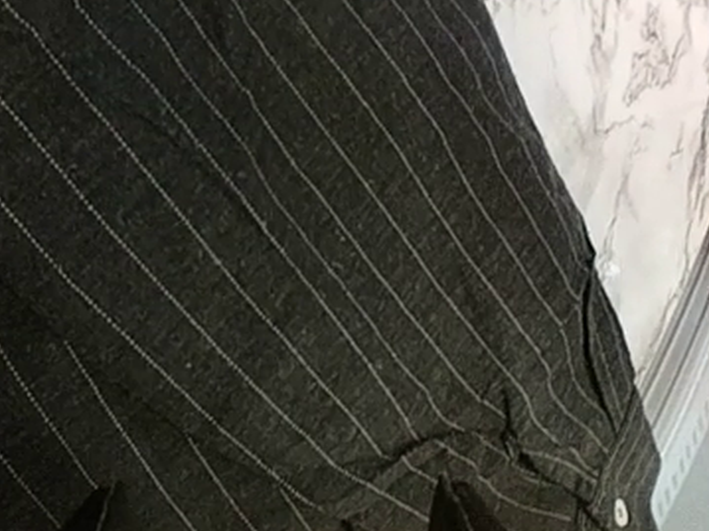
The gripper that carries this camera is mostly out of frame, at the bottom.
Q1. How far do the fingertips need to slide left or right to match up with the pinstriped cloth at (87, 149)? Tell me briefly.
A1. Best guess: 3.8cm left.

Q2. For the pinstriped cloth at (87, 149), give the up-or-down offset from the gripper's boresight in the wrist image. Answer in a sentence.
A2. Moving 3.9cm up aligns it.

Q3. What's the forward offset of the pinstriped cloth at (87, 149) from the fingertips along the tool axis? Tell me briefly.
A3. About 5.3cm along the axis.

